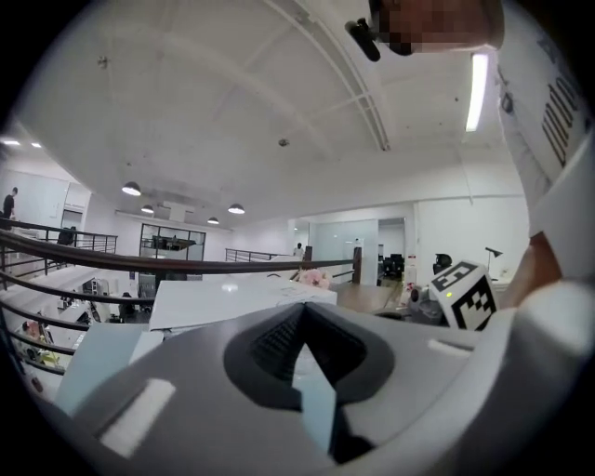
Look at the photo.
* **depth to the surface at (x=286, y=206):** 14.0 feet
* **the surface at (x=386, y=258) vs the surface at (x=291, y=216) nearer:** the surface at (x=291, y=216)
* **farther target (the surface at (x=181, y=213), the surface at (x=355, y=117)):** the surface at (x=181, y=213)
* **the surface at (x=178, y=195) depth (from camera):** 16.8 feet
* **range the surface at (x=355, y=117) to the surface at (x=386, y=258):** 21.7 feet
